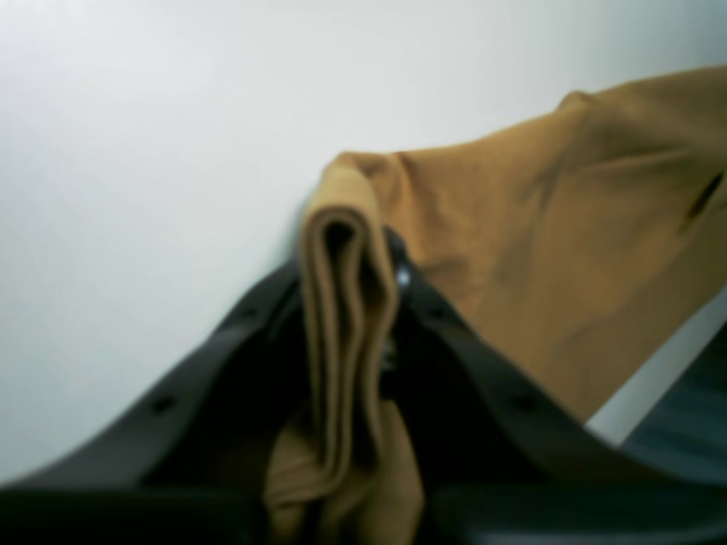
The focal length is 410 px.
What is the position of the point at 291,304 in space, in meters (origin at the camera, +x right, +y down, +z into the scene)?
(-0.018, 0.008, 0.102)

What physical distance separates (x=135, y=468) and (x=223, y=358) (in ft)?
0.091

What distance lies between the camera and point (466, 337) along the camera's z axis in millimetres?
86

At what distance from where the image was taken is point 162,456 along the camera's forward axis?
0.178 feet

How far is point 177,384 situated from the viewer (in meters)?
0.070

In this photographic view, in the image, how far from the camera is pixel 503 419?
0.211 ft

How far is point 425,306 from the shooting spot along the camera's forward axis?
97mm

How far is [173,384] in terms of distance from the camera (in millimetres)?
70

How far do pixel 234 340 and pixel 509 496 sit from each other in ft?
0.195

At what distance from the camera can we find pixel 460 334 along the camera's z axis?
0.087 m

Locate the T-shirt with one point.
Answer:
[537, 226]

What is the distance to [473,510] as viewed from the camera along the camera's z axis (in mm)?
41

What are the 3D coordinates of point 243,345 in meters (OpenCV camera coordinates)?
(-0.025, 0.015, 0.084)
